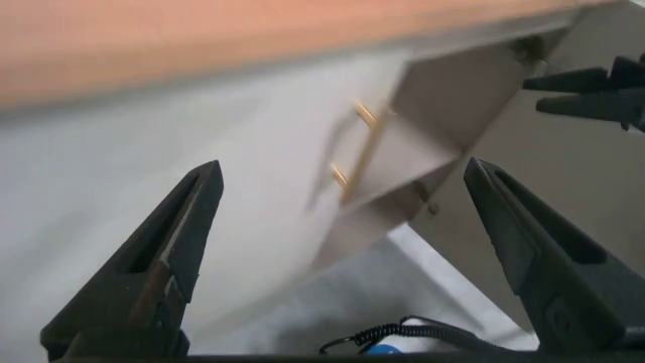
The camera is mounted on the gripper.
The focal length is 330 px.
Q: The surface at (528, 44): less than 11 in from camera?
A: No
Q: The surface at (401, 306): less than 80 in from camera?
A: Yes
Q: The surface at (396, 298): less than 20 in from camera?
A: No
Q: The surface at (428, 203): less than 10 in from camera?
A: No
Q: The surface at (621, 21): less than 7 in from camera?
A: No
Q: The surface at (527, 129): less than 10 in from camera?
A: No
